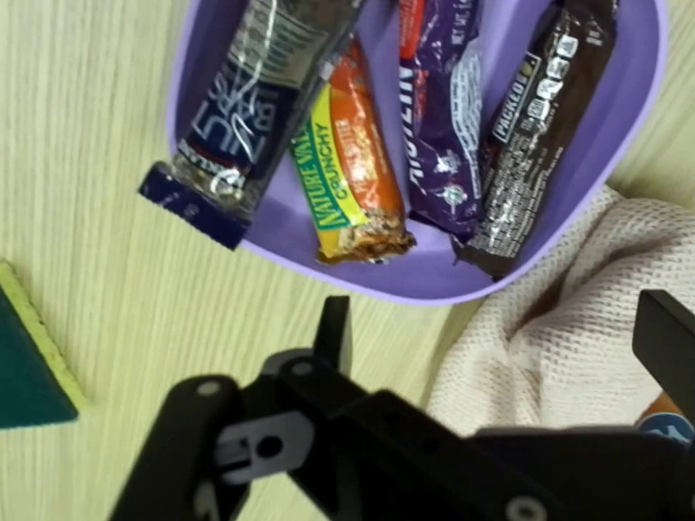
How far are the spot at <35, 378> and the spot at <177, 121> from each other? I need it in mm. Roughly 190 millimetres.
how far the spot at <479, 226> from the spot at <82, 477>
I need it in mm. Roughly 339 millimetres.
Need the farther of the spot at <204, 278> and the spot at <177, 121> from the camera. The spot at <204, 278>.
